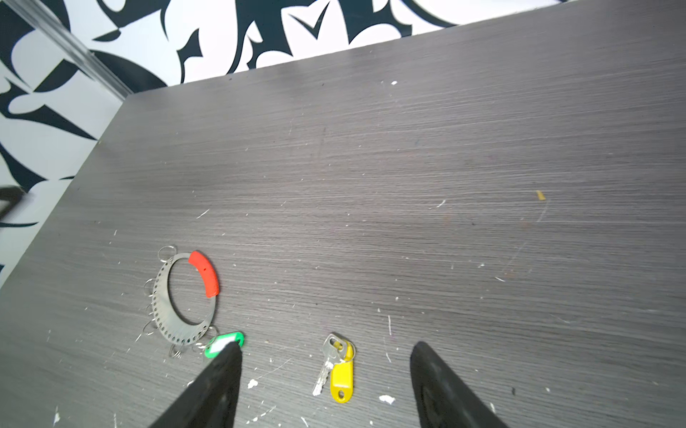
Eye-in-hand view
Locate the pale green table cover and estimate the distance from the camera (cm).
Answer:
Pale green table cover not found.
